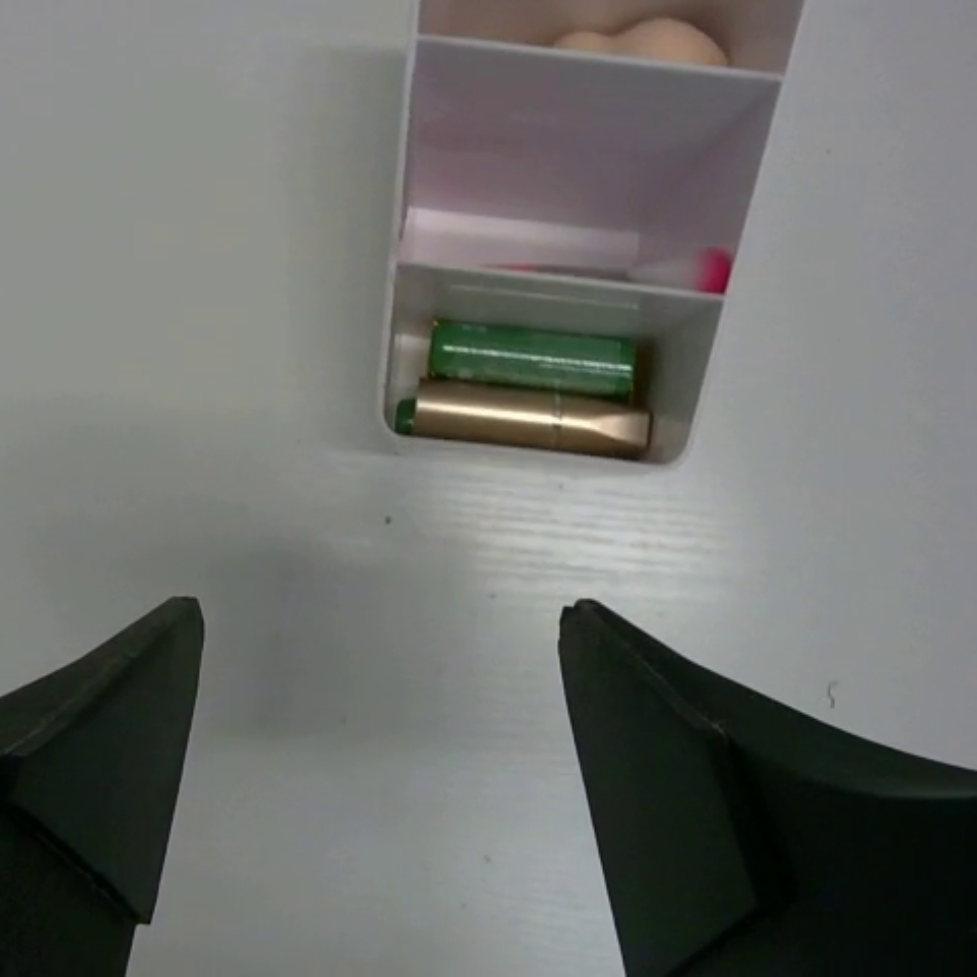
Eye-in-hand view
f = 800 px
(1) Which side of the fingers is the beige egg-shaped sponge at 660,39 on, and how far over? Answer in a sentence.
Solution: The side offset from the fingertips to the beige egg-shaped sponge at 660,39 works out to 8.4 cm right.
(2) Can you confirm the white compartment box at 548,157 lies to the right of the end effector? Write 1 for yes and 0 for no.
Solution: 1
(3) Moving forward 9 cm along where it's aimed, does the hand stay short of the rose-gold tube at 463,412? Write 1 for yes and 0 for no.
Solution: 1
(4) How long is a straight line from the fingertips to the green tube at 475,355? Answer in a sentence.
Solution: The distance separating the green tube at 475,355 from the fingertips is 14.3 cm.
(5) How far is the rose-gold tube at 463,412 displaced sideways from the gripper fingers? Answer in a sentence.
Solution: Lining my fingers up with the rose-gold tube at 463,412 takes a sideways move of 2.7 cm right.
(6) How far forward along the tool axis does the beige egg-shaped sponge at 660,39 sit relative to the gripper's fingertips? Answer in a sentence.
Solution: The beige egg-shaped sponge at 660,39 lies ahead of the gripper tips, along the gripper axis, by 17.5 cm.
(7) Forward distance along the gripper's pointing direction, fingertips to the white compartment box at 548,157? Answer in a sentence.
Solution: The remaining forward travel before the fingers are even with the white compartment box at 548,157 is 16.6 cm.
